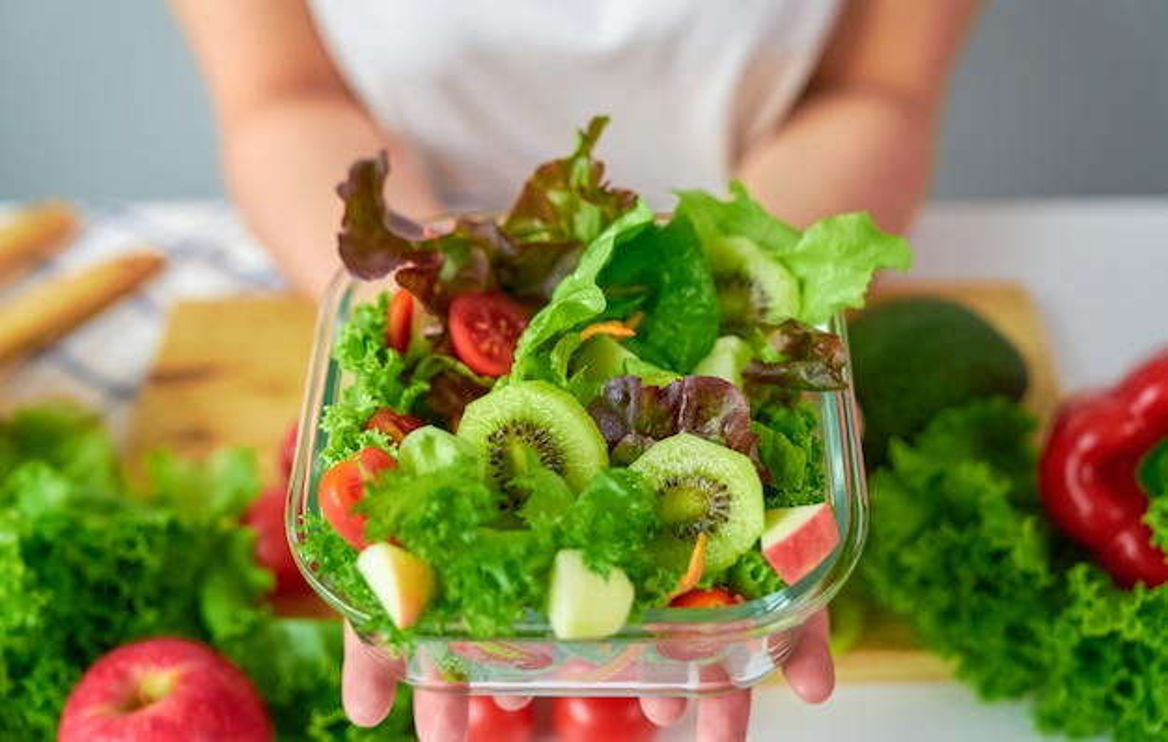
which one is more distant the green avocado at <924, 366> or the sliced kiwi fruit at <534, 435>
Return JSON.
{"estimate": "green avocado"}
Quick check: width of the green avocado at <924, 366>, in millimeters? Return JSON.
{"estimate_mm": 69}
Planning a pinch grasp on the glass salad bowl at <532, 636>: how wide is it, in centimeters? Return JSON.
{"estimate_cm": 17.2}
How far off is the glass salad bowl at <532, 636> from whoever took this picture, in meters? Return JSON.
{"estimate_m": 0.625}
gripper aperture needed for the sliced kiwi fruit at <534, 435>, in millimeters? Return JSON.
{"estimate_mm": 48}
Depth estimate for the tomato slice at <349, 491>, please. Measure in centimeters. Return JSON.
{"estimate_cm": 64.4}
